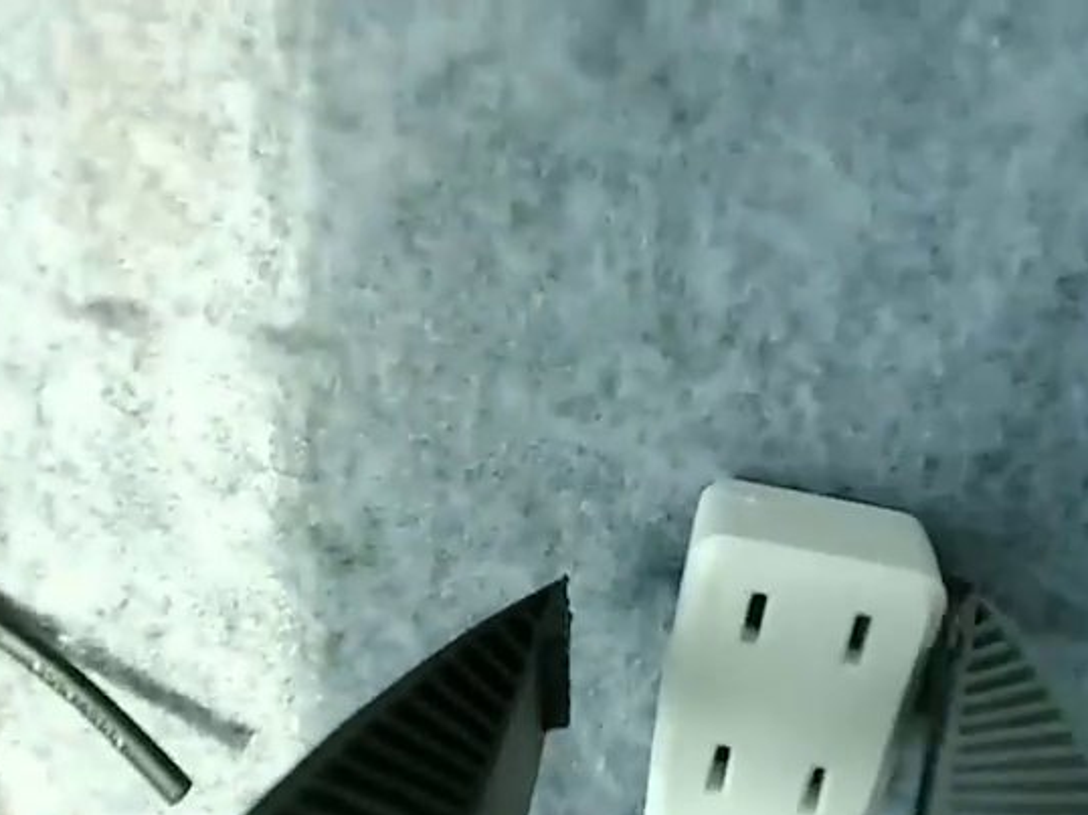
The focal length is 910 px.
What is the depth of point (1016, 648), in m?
0.108
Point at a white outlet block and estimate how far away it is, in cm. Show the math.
Pixel: (813, 597)
Edges: (666, 667), (898, 715)
Apparent size = √((898 - 666)² + (715 - 667)²) = 237 px
Physical size ≈ 2.8 cm
Distance = focal length × physical size / apparent size = 910 × 2.8 / 237 = 10.8 cm
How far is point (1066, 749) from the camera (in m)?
0.092
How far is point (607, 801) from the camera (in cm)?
14.1
